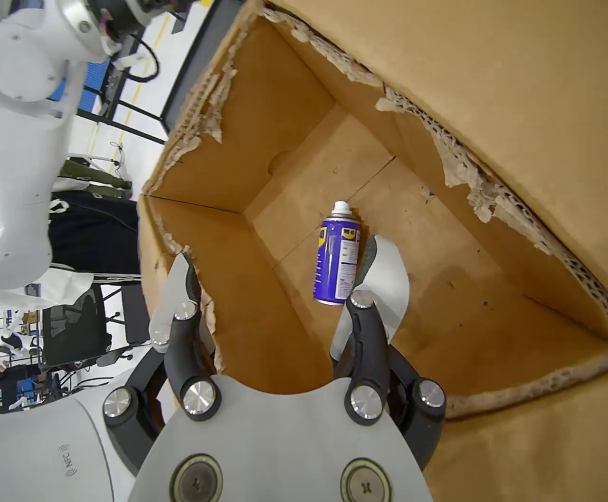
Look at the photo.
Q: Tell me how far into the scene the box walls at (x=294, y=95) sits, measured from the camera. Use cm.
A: Close to 27.0 cm.
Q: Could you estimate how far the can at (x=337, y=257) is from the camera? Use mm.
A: 247 mm.
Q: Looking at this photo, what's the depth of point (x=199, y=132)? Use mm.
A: That's 244 mm.
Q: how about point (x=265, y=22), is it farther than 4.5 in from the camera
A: yes
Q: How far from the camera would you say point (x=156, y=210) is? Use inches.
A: Maybe 10.2 in.
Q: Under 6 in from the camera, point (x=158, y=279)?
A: no
